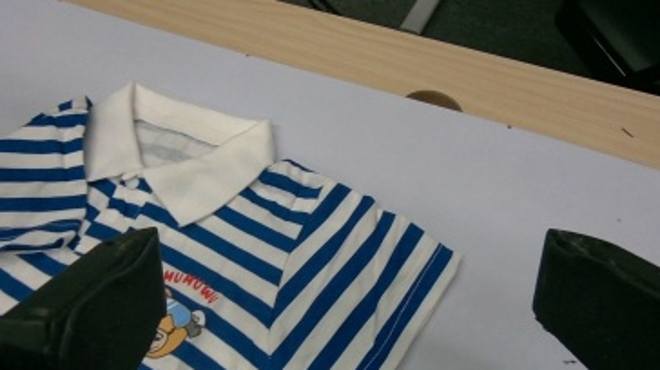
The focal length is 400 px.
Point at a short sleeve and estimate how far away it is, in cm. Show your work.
Location: (370, 269)
Edge pixels: (283, 279), (407, 351)
Apparent span = sqrt((407 - 283)^2 + (351 - 279)^2) = 143 px
Actual span: about 7.4 cm
Depth = focal length * actual span / apparent span = 400 * 7.4 / 143 = 20.7 cm
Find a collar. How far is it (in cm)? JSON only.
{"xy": [196, 184], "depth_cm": 24.4}
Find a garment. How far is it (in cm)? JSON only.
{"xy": [307, 276], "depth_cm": 21.7}
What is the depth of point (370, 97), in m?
0.281
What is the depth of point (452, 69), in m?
0.324
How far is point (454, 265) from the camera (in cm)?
21.2
